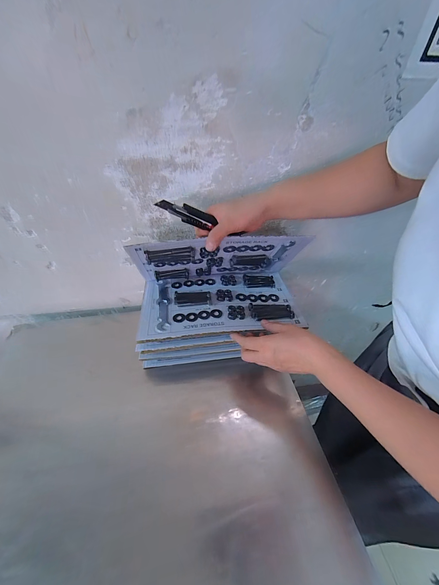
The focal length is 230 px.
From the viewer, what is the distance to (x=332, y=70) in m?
0.353

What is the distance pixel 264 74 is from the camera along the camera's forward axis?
0.341 m

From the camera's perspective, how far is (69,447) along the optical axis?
38.7 cm

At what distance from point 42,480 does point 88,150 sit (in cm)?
51.9

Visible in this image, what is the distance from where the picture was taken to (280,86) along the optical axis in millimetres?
353

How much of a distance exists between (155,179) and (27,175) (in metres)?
0.205

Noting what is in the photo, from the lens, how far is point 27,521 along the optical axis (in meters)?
0.314

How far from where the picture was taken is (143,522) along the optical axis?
32.6 centimetres

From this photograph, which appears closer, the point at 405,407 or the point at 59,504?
the point at 405,407

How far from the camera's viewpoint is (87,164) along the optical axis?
0.384 m

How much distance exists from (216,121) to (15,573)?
0.666 metres

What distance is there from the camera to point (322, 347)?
332mm

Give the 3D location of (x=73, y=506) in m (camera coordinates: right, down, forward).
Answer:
(-0.210, 0.307, 0.331)

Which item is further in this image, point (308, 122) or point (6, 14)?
point (308, 122)

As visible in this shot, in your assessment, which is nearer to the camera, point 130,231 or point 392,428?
point 392,428

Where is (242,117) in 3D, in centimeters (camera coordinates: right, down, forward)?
(3.7, -28.3, 37.3)

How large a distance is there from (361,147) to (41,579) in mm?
798

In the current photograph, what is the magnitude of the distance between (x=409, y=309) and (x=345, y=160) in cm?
25.3

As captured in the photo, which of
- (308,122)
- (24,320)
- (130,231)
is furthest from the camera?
(24,320)

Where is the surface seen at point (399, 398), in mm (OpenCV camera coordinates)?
(214, 126, 274)

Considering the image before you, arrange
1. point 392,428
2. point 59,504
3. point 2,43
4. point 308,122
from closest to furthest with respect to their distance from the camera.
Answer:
point 392,428, point 2,43, point 59,504, point 308,122

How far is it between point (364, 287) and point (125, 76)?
753mm

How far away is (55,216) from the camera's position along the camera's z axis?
16.91 inches
